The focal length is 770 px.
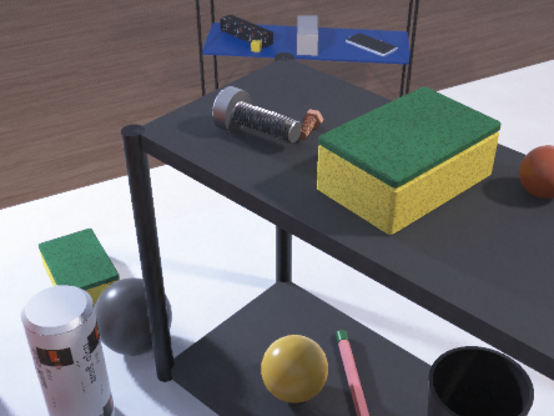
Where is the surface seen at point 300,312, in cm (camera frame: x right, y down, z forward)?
(2.2, 10.2, 74.7)

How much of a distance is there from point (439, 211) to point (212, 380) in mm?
300

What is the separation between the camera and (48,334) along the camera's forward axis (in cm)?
56.6

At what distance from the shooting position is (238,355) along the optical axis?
2.308 feet

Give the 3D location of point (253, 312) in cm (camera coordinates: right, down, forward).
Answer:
(-2.2, 10.2, 74.8)

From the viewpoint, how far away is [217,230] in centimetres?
87.3

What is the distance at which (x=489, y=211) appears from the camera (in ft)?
1.549

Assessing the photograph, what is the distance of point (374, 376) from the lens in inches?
26.85

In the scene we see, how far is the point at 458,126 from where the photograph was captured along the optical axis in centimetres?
47.5

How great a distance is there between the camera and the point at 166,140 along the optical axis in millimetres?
539

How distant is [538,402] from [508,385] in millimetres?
139

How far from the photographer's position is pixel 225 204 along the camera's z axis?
91.5 centimetres

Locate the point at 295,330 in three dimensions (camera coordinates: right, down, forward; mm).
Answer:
(17, 116, 728)

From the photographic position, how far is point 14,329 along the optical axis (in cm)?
75.1
